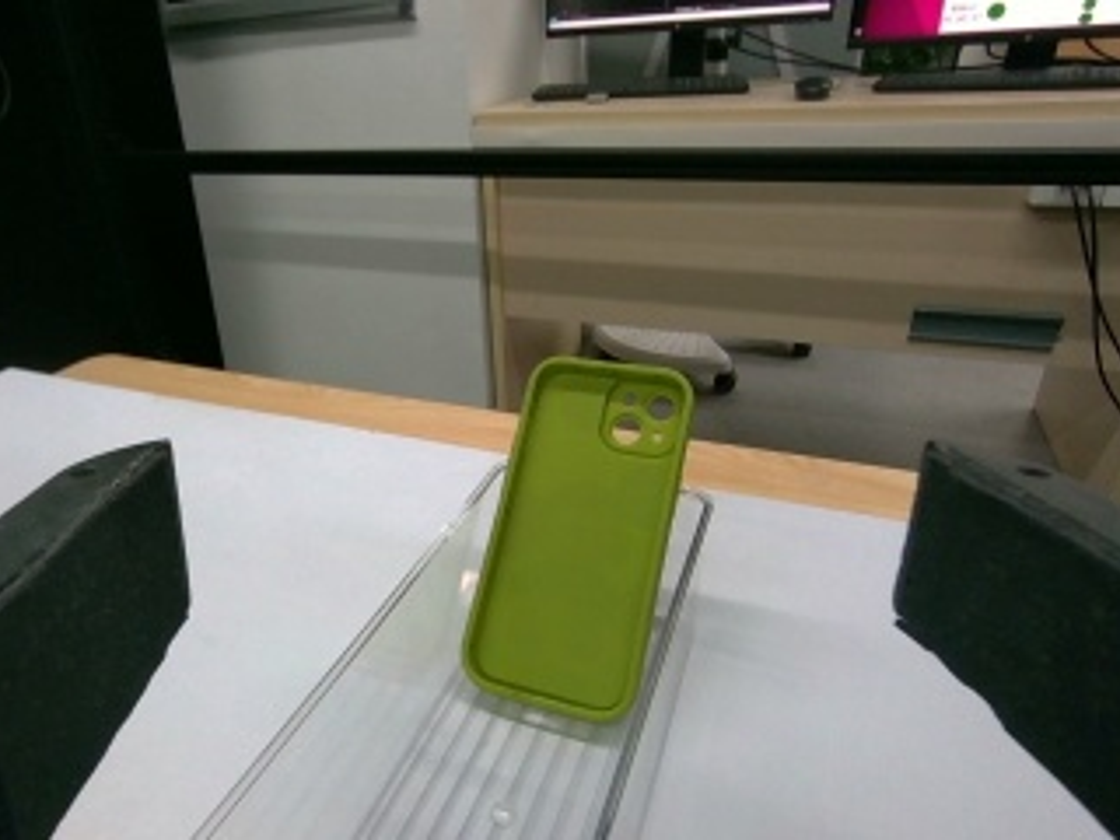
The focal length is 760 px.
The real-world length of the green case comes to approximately 15 cm.
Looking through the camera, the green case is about 33 cm away.
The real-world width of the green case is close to 7 cm.
